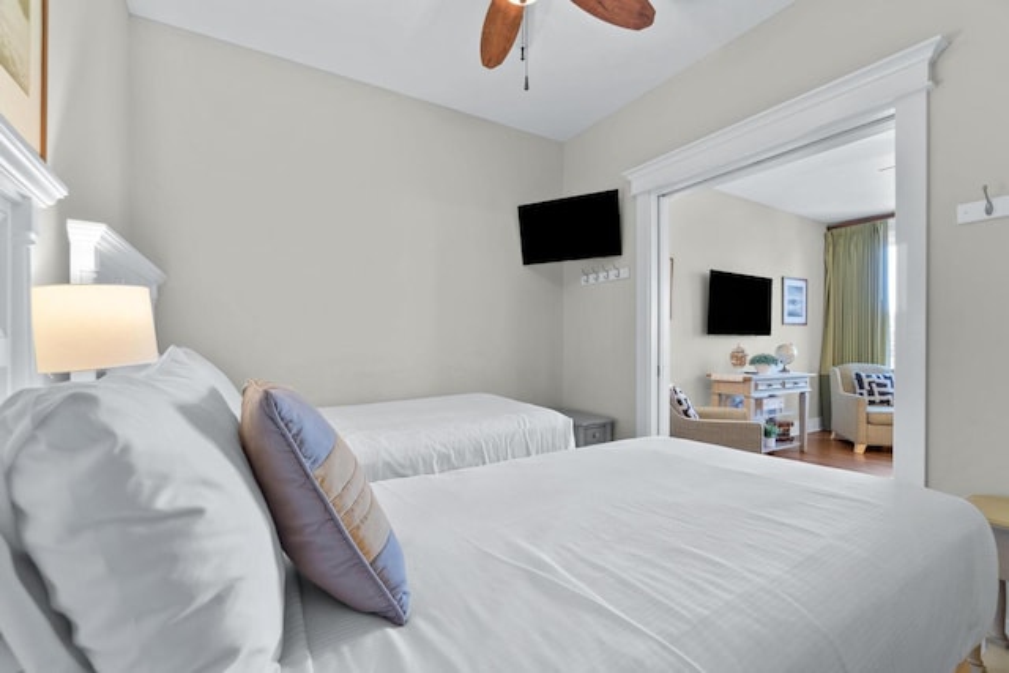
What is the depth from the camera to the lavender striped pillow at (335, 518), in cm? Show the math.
Edge pixels: (264, 384), (386, 620)
True size parallel to the image plane ≈ 41.9 cm
Size in pixels = sqrt((386 - 264)^2 + (620 - 384)^2) = 266 px
Focal length ≈ 470 px
Depth = focal length * true size / size in pixels = 470 * 41.9 / 266 = 74.0 cm
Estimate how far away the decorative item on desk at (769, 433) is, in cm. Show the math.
Edge pixels: (770, 417), (770, 449)
True size parallel to the image plane ≈ 31.8 cm
Size in pixels = 449 - 417 = 32 px
Depth = focal length * true size / size in pixels = 470 * 31.8 / 32 = 467.1 cm
